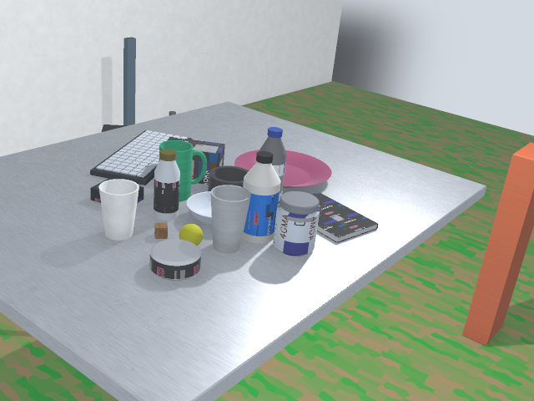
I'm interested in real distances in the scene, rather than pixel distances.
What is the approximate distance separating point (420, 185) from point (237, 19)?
360.0 centimetres

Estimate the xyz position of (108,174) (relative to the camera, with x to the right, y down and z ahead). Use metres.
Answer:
(-0.344, -0.057, 1.369)

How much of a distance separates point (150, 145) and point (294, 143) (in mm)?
397

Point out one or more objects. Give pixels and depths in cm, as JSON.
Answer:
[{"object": "cup", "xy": [118, 207], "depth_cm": 109.9}, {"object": "bottle", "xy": [261, 200], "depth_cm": 113.9}]

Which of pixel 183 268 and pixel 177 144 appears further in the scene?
pixel 177 144

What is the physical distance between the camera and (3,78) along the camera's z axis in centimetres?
340.9

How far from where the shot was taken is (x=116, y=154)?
1466 mm

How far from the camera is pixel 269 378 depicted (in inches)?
86.93

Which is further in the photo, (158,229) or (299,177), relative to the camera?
(299,177)

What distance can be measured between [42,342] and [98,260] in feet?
0.651

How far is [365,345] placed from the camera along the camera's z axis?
7.979 ft

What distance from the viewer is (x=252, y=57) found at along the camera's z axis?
5108mm

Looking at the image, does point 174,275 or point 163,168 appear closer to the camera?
point 174,275

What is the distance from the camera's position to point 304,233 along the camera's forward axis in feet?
3.682

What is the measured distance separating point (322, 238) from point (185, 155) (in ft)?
1.051

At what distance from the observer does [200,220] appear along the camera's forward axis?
3.948ft

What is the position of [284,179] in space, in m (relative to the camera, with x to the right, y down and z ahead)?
(0.042, -0.049, 1.461)

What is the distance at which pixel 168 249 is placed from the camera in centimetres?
105.4
